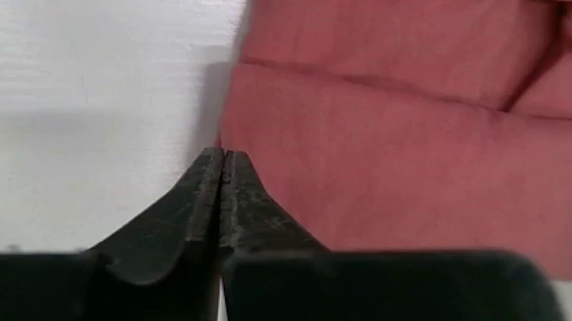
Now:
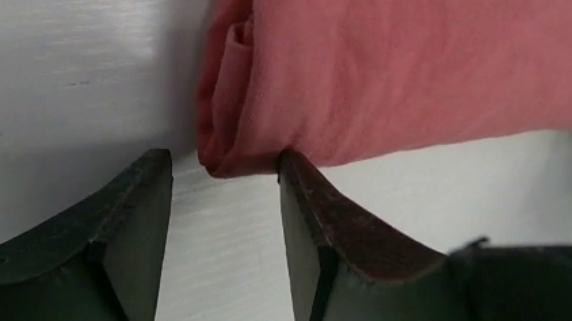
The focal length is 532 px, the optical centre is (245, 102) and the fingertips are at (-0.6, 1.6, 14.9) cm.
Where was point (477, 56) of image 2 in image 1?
[401, 211]
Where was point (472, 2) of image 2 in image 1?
[395, 172]
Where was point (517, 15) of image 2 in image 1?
[437, 183]
